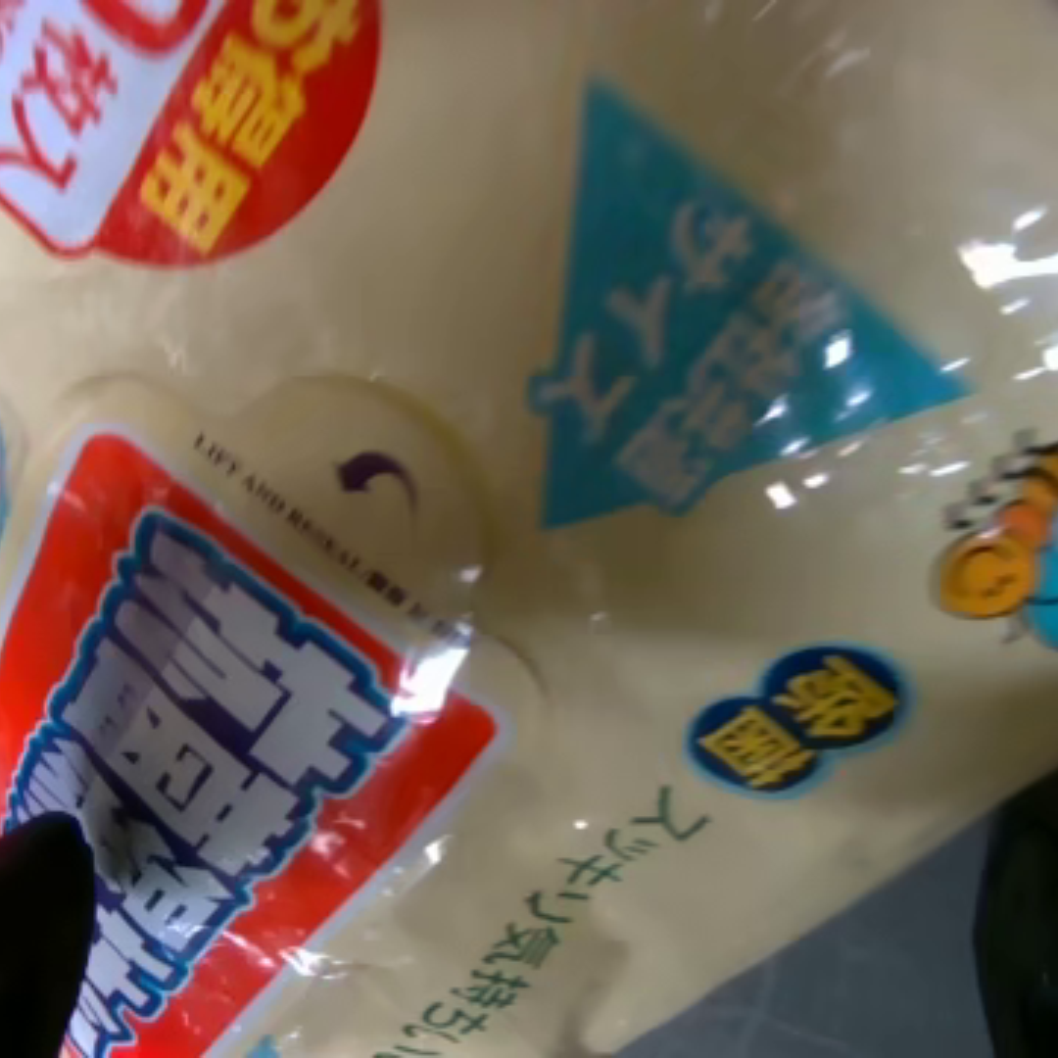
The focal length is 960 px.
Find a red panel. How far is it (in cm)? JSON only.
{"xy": [433, 771], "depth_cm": 8.5}
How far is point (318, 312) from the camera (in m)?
0.072
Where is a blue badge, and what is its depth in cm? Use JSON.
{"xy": [797, 721], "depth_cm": 8.0}
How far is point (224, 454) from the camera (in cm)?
7.7
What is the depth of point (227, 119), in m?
0.070
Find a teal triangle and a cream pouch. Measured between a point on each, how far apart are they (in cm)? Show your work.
Teal triangle: pixel (721, 324), depth ~ 6.7 cm
Cream pouch: pixel (756, 589), depth ~ 7.4 cm
Difference in the image plane ~ 2.0 cm
Depth difference = 7.4 - 6.7 = 0.7 cm
Distance = sqrt(difference in the image plane**2 + depth difference**2) = sqrt(2.0**2 + 0.7**2) = 2.1 cm
